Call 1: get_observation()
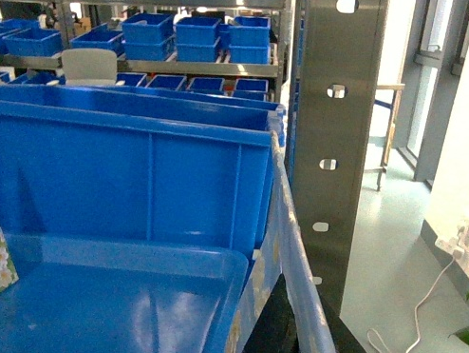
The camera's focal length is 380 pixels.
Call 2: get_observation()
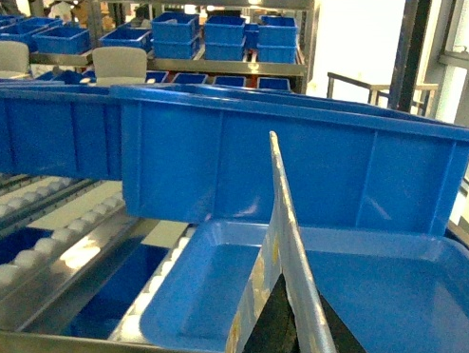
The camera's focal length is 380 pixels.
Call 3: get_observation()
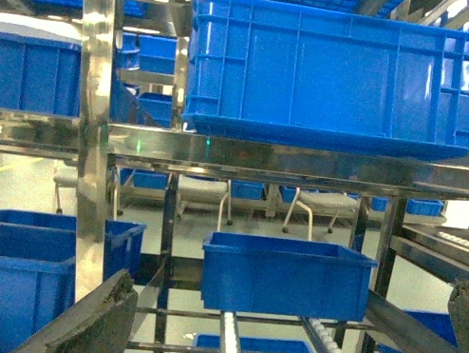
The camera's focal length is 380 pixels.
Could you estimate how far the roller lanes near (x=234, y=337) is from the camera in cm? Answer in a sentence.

The distance from the camera to the roller lanes near (x=234, y=337) is 82.4 cm.

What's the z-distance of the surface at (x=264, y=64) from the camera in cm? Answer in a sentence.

From the viewpoint of this photo, the surface at (x=264, y=64) is 50.0 cm away.

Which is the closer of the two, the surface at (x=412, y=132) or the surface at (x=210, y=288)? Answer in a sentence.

Of the surface at (x=412, y=132) and the surface at (x=210, y=288), the lower depth value goes to the surface at (x=412, y=132).

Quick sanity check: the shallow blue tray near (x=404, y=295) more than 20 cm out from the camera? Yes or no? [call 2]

Yes

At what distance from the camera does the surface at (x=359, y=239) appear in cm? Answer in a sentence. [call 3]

The camera sees the surface at (x=359, y=239) at a depth of 127.3 cm.

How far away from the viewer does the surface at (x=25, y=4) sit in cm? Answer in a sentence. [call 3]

The surface at (x=25, y=4) has a depth from the camera of 111.7 cm.

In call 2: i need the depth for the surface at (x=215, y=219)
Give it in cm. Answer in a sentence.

Relative to the camera, the surface at (x=215, y=219) sits at a depth of 51.1 cm.

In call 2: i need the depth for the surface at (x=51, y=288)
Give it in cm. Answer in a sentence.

The camera's distance to the surface at (x=51, y=288) comes out to 39.0 cm.

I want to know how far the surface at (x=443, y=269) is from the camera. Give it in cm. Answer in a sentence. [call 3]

Seen from the camera, the surface at (x=443, y=269) lies at a depth of 92.0 cm.

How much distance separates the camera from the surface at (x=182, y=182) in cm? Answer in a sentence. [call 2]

The distance between the lens and the surface at (x=182, y=182) is 50.5 cm.

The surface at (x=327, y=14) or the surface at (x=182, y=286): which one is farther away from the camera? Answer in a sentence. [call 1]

As for the surface at (x=327, y=14) and the surface at (x=182, y=286), the farther away is the surface at (x=182, y=286).

